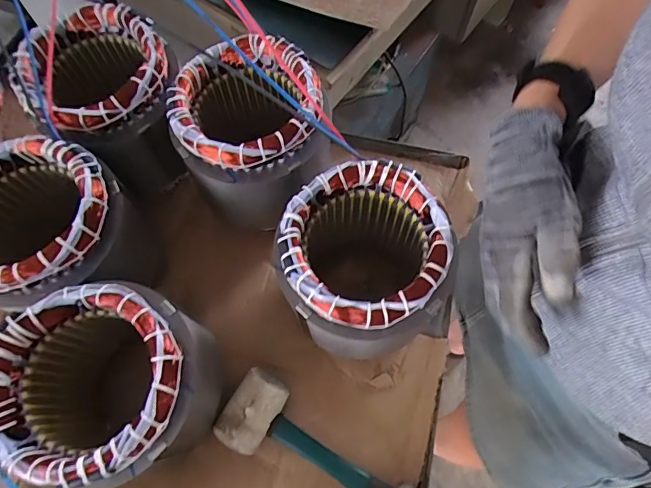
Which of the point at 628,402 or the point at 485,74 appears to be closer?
the point at 628,402

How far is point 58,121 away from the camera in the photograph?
40.0 centimetres

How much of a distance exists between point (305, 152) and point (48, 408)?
308 millimetres

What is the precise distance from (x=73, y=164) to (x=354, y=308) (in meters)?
0.266

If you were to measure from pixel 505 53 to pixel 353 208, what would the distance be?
1748 millimetres

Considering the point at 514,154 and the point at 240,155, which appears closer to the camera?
the point at 514,154

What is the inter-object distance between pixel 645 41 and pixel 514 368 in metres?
0.346

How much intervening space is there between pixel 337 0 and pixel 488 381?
2.064ft

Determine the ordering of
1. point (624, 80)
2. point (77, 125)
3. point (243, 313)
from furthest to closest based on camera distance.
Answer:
point (243, 313) > point (77, 125) > point (624, 80)

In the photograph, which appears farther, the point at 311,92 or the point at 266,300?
the point at 266,300

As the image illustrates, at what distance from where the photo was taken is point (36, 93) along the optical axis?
1.326 feet

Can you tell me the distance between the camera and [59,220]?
45.8cm

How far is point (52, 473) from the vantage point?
295mm

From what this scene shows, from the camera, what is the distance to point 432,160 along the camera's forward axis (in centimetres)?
57.5

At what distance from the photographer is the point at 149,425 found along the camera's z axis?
12.20 inches

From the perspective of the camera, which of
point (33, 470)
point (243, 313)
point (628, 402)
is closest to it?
point (33, 470)

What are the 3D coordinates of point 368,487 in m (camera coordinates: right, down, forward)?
(0.040, 0.224, 0.412)

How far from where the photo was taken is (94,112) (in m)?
0.401

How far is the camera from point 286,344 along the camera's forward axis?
0.487 metres

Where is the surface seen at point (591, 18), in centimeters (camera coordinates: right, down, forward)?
(20.1, -17.1, 33.9)

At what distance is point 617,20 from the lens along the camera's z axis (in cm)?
33.2

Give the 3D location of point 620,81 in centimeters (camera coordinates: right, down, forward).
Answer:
(16.3, -9.0, 24.8)

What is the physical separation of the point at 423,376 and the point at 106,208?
34.5 centimetres
